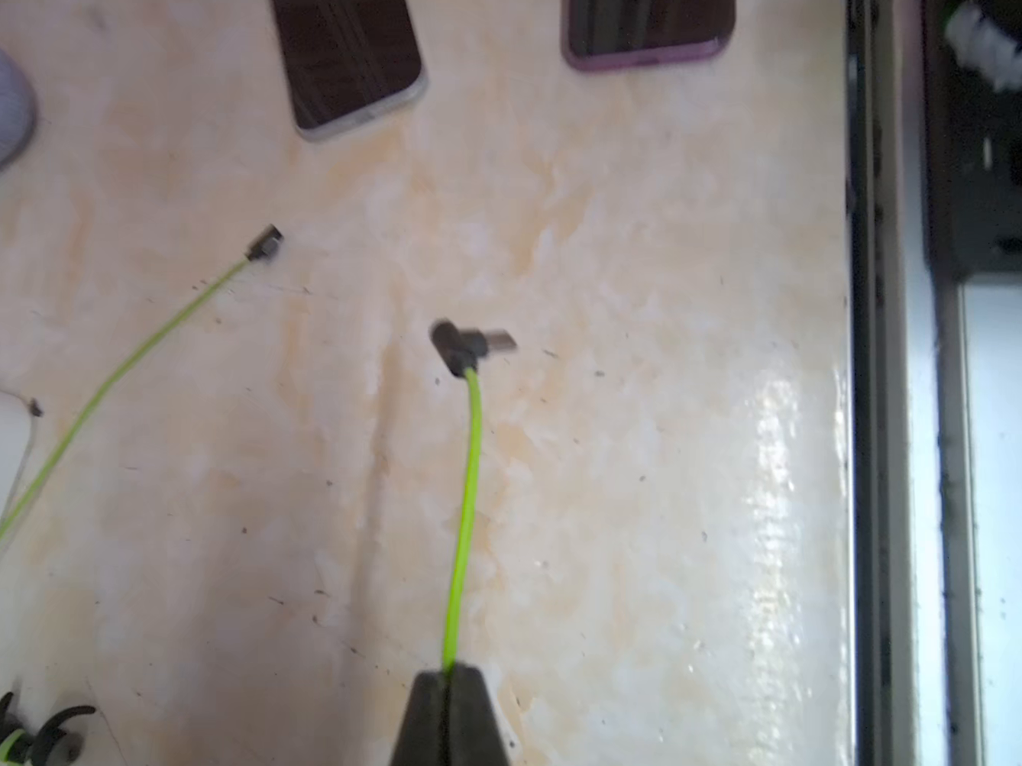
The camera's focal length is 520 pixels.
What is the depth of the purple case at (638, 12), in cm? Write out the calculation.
True size ≈ 7.3 cm
Edge pixels: (562, 12), (735, 12)
Size in the image = 735 - 562 = 173 px
Depth = focal length × true size / size in the image = 520 × 7.3 / 173 = 21.9 cm
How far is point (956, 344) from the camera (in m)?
0.184
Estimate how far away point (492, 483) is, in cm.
21.3
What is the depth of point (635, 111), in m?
0.225
